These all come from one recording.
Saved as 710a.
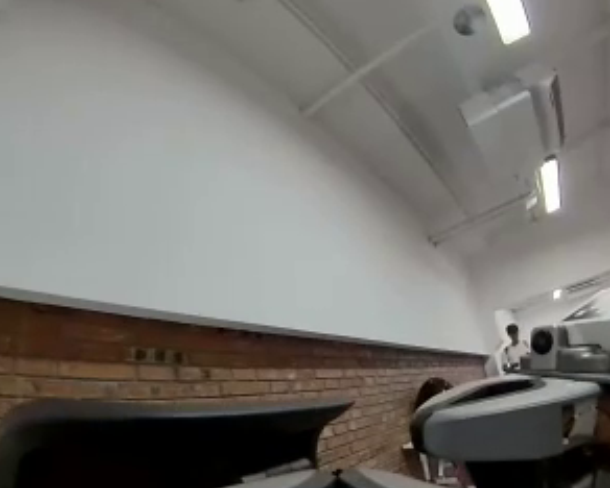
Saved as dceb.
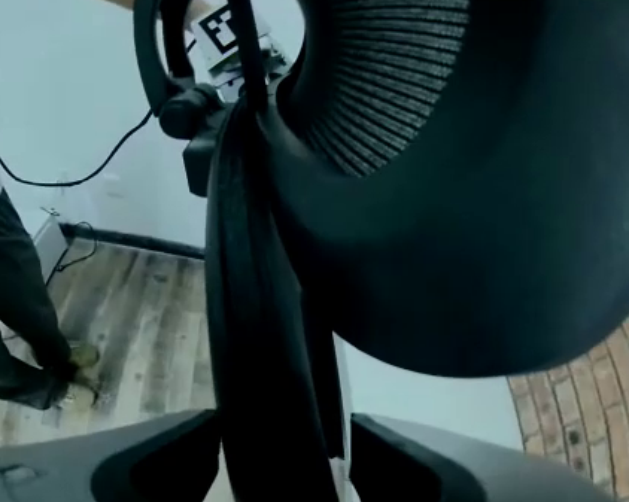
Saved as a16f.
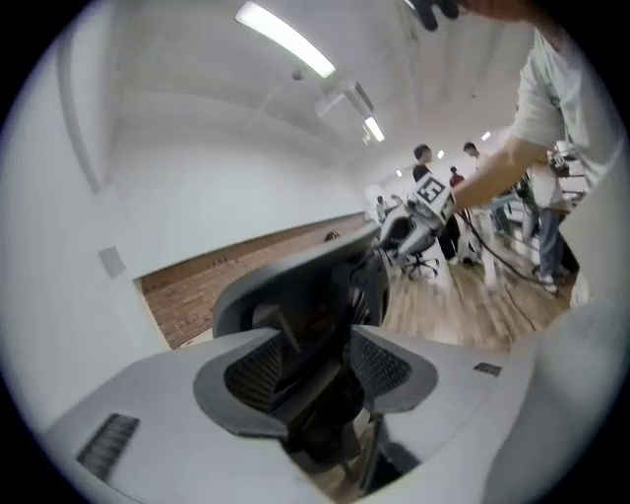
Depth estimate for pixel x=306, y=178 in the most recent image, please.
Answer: 290 cm
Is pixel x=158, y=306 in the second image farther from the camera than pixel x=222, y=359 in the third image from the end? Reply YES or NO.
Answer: NO
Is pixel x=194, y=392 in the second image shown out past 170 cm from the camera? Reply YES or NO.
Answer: NO
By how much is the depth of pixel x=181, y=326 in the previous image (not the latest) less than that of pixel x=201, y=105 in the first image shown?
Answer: 69 cm
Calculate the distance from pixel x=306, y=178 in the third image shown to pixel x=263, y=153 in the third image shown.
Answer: 103 cm
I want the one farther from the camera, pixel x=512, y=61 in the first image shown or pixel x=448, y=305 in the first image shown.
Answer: Pixel x=448, y=305 in the first image shown
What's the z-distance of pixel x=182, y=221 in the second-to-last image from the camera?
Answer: 102 cm
